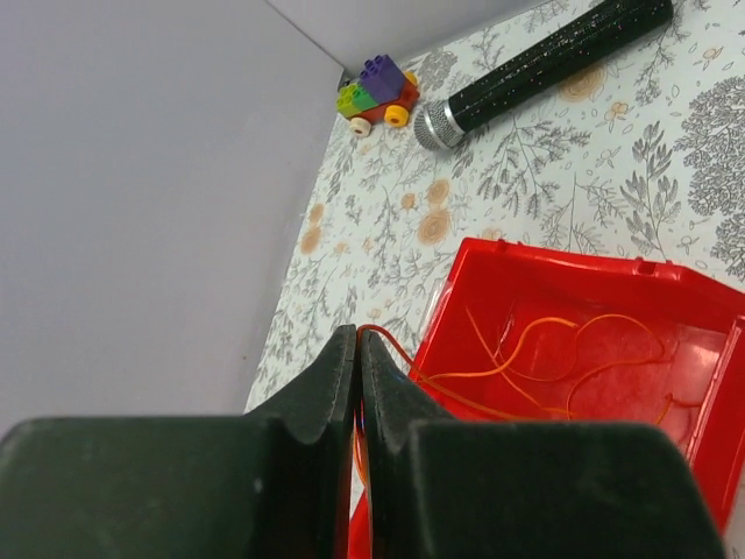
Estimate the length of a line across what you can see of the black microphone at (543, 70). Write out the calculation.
Physical span ~ 3.7 cm
Edge pixels: (531, 47), (552, 85)
Span in pixels = sqrt((552 - 531)**2 + (85 - 47)**2) = 43 px
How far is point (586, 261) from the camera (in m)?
0.262
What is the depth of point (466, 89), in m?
0.437
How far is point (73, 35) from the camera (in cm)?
46.3
